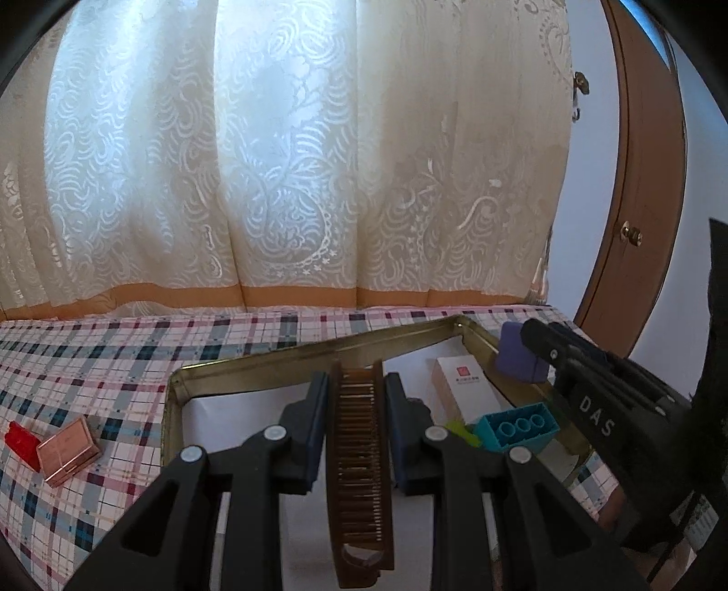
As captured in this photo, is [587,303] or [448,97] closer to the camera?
[448,97]

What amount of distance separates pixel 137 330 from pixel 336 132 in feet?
1.099

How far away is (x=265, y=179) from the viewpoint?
10.15 inches

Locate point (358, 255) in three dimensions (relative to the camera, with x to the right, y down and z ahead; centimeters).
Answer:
(0.3, -6.9, 34.0)

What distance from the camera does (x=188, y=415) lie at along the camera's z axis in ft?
0.593

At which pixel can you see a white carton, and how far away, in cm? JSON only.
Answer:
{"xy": [464, 391], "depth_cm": 21.4}

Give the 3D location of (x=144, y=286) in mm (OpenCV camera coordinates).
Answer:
(-296, -35, 307)

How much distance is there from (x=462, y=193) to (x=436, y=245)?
0.250ft

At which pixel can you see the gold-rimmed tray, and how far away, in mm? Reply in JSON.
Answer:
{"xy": [291, 356], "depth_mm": 221}

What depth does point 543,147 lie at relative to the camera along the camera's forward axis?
0.267 meters

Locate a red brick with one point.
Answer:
(21, 443)

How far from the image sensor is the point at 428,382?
0.252 metres

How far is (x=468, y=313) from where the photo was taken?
38.9 centimetres

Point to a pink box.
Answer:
(68, 450)

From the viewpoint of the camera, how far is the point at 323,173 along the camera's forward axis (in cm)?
26.1

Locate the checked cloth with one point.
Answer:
(91, 364)

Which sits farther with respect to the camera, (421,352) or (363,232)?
(363,232)

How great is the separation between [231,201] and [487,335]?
1.011ft

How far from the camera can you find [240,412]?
0.651 ft

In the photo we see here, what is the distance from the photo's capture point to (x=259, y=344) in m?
0.291

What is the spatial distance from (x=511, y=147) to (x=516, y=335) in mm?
256

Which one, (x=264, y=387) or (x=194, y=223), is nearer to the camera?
(x=264, y=387)

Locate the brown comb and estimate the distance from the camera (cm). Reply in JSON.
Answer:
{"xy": [360, 455], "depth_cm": 9.3}
